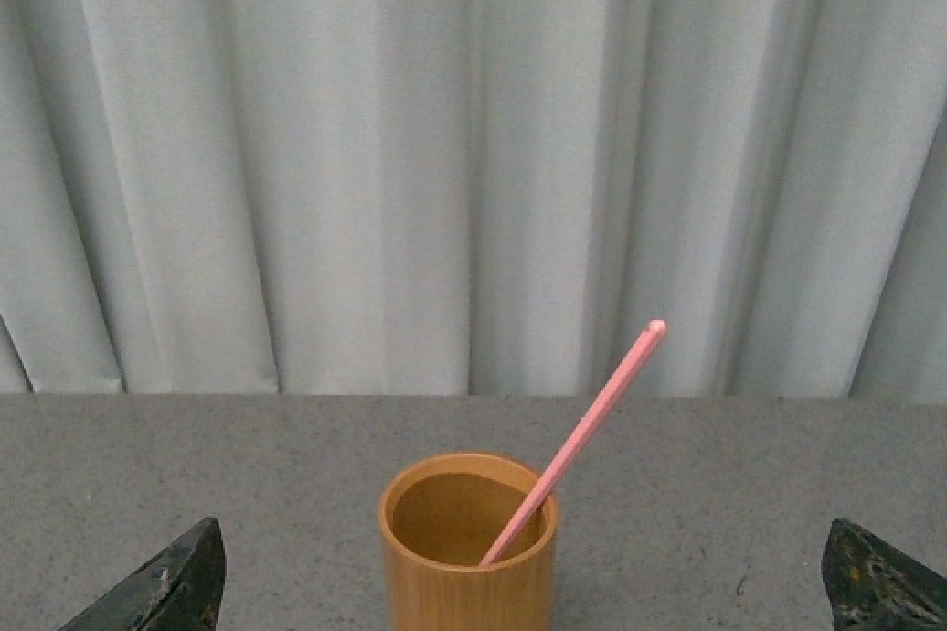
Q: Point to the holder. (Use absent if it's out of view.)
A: (468, 622)
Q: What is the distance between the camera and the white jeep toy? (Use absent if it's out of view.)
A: absent
